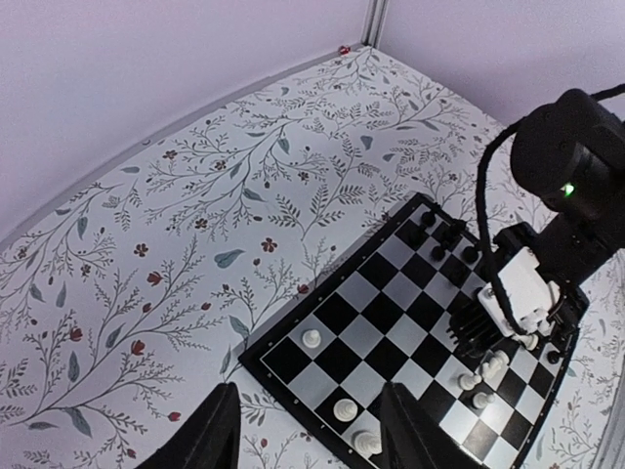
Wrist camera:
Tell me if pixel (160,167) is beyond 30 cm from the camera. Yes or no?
Yes.
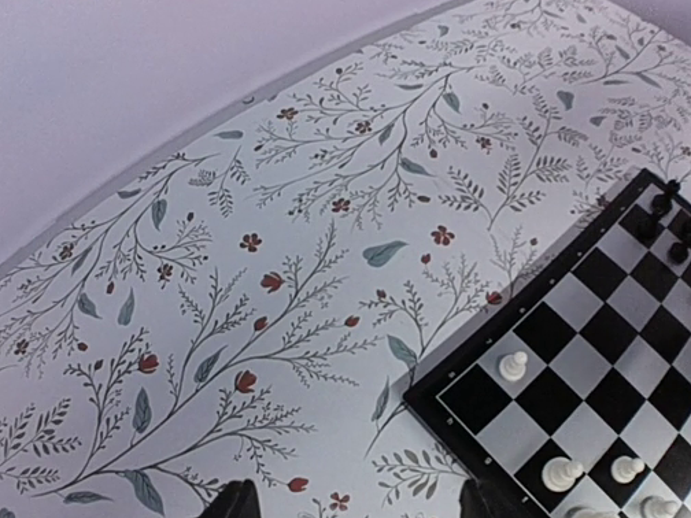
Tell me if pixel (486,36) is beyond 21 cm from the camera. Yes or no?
Yes.
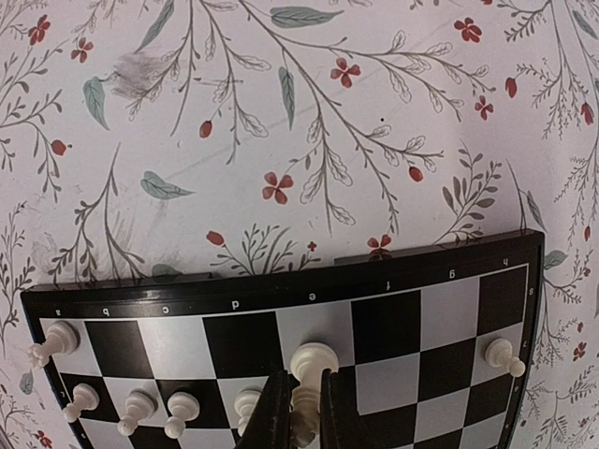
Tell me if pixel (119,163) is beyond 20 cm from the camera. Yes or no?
No.
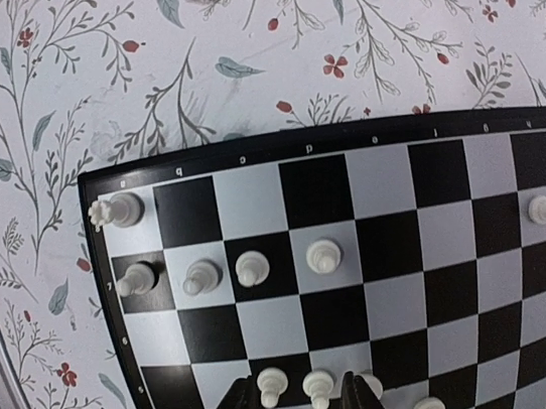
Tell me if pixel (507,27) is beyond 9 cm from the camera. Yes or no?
Yes.
